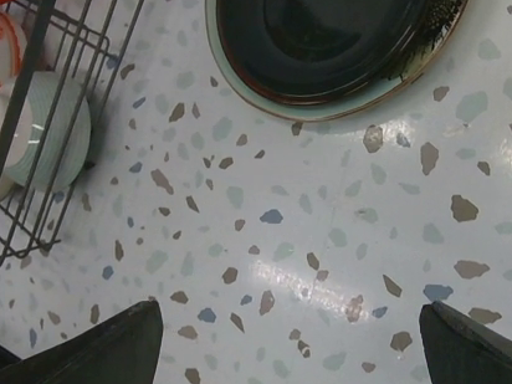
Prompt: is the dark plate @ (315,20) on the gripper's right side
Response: Yes

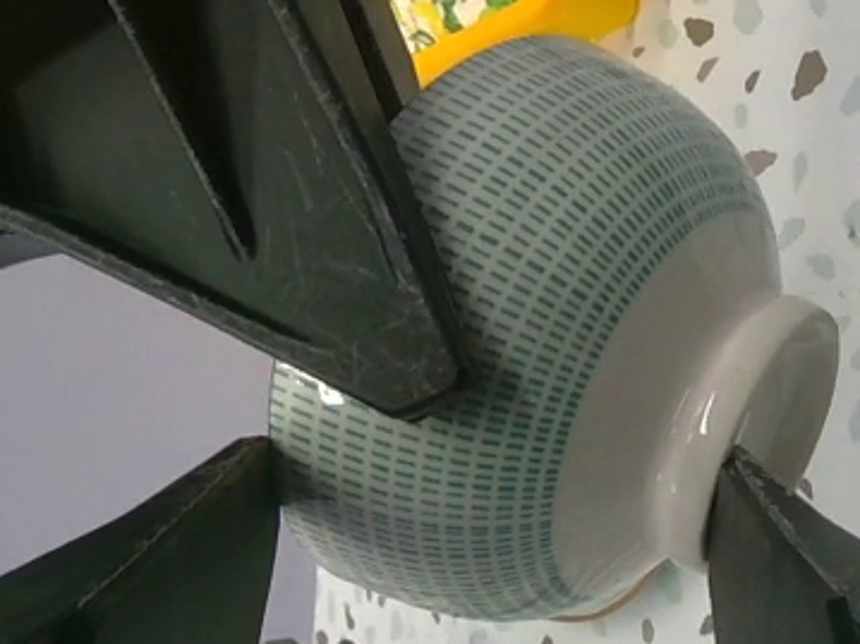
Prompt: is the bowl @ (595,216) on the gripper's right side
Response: Yes

